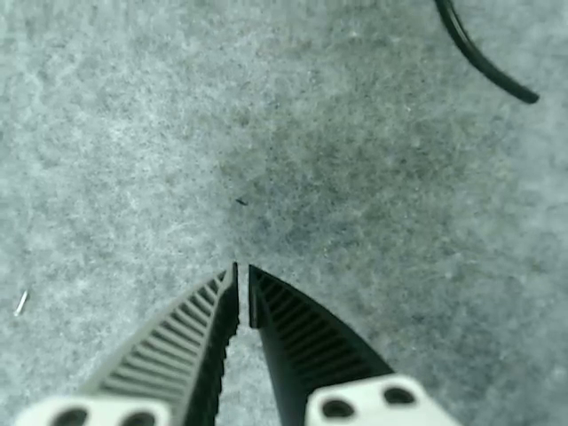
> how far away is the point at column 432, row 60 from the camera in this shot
~13.0 cm
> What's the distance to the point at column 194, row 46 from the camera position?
~13.2 cm
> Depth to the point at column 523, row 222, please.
~13.5 cm
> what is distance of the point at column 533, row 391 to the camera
~14.1 cm
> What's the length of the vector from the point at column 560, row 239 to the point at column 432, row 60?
~7.3 cm
